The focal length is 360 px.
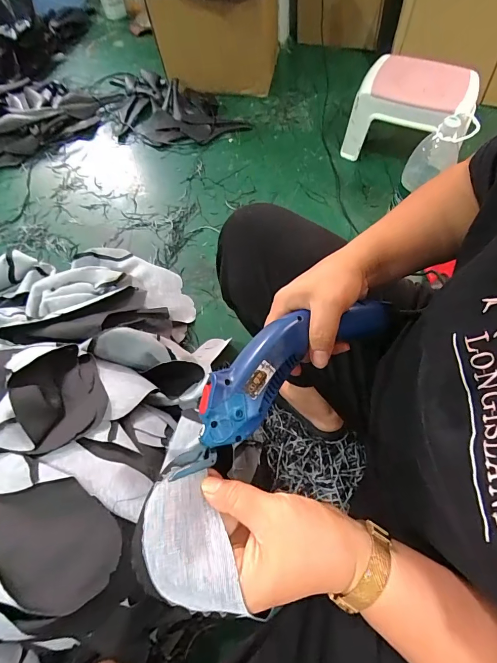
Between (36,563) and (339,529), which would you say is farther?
(36,563)

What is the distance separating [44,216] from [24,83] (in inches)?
22.33

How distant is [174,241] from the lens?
0.990 meters

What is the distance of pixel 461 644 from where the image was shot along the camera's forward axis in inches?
9.05

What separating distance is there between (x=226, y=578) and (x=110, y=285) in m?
0.771

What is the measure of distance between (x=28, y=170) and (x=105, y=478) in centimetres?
106.0

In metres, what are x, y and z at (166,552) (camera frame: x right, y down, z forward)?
(-0.052, 0.140, 0.244)

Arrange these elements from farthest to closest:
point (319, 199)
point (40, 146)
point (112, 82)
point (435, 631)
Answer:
point (112, 82) > point (40, 146) > point (319, 199) > point (435, 631)

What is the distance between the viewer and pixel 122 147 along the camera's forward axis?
1146 mm

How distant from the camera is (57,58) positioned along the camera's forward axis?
1.315 meters

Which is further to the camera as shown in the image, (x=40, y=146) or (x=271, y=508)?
(x=40, y=146)

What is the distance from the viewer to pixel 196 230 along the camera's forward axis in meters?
1.000

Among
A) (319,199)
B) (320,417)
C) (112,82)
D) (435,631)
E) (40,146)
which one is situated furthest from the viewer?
(112,82)

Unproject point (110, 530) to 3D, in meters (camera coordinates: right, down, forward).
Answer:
(-0.173, 0.248, 0.478)

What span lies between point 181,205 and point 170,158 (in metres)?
0.198

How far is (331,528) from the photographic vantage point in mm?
253

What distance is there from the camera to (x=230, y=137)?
1.126m

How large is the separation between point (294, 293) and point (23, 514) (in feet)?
1.545

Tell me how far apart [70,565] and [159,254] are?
0.711 m

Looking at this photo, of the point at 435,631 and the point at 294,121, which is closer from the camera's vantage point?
the point at 435,631

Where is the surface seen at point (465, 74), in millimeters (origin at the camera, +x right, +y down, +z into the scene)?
(577, -683, 896)

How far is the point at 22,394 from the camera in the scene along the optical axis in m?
0.590

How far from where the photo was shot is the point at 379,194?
998 millimetres
